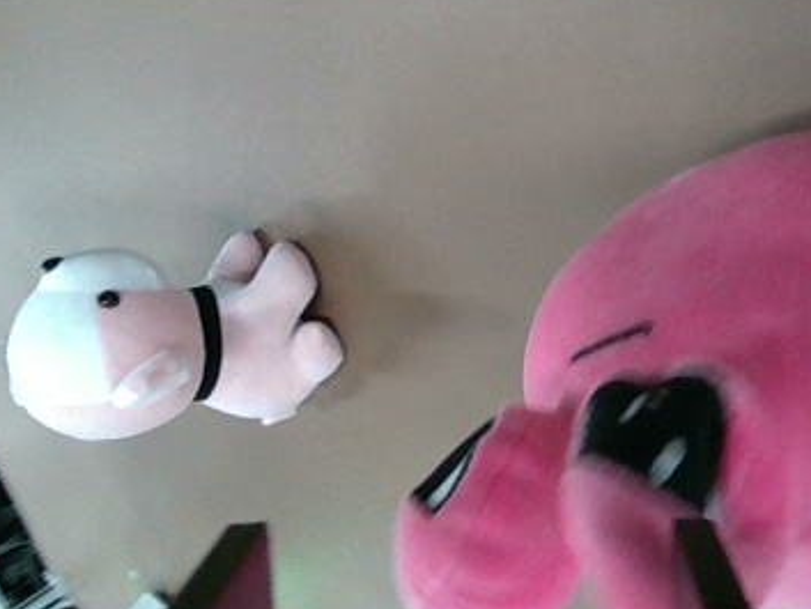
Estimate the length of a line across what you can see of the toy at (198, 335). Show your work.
True span ~ 17.7 cm
Edge pixels: (7, 358), (317, 321)
Span in pixels = sqrt((317 - 7)**2 + (358 - 321)**2) = 312 px
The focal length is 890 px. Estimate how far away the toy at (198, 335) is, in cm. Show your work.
Depth = focal length * true span / span in pixels = 890 * 17.7 / 312 = 50.5 cm
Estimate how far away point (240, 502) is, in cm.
83.8
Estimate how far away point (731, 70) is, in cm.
32.5
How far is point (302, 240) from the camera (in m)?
0.574
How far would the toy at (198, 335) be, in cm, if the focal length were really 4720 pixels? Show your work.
Depth = focal length * true span / span in pixels = 4720 * 17.7 / 312 = 267.8 cm
